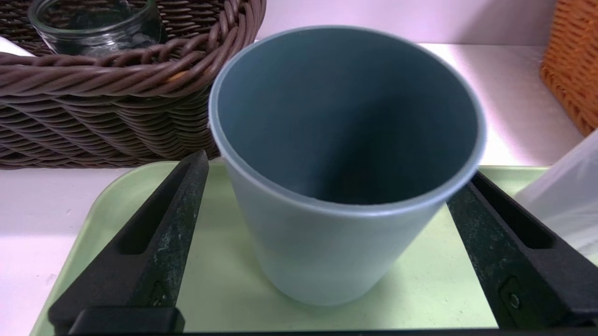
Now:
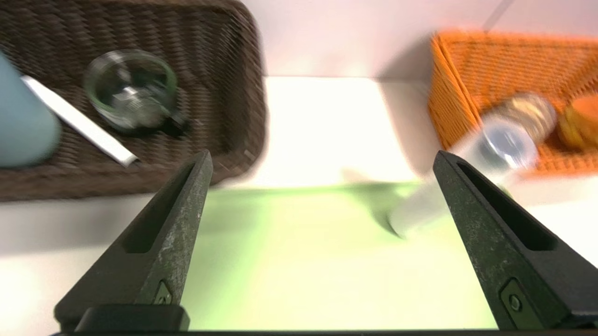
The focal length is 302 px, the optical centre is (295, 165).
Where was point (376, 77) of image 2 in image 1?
[452, 41]
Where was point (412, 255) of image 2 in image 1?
hidden
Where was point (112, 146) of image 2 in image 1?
hidden
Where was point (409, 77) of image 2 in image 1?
[503, 40]
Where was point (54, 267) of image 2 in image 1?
out of view
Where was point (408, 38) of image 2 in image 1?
out of view
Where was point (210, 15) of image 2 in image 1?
out of view
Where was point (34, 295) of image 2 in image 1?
out of view
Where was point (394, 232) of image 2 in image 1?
hidden
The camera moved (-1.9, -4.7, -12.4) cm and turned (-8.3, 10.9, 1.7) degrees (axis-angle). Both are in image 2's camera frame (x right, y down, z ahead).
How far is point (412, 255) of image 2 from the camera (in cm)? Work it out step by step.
In image 1: hidden, so can't triangulate
Estimated depth ≈ 30.4 cm
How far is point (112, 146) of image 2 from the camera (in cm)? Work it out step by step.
In image 1: hidden, so can't triangulate
Estimated depth ≈ 30.0 cm
